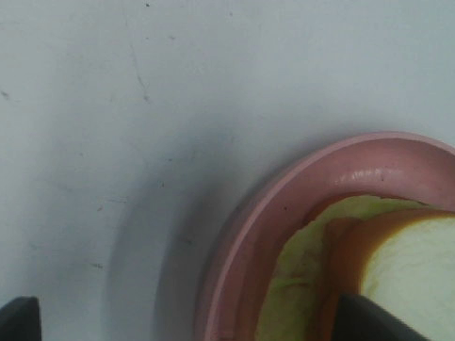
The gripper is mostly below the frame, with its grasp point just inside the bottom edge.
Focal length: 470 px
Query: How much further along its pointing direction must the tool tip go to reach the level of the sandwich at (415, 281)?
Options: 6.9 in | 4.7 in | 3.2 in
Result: 3.2 in
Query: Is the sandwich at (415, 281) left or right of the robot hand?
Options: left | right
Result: right
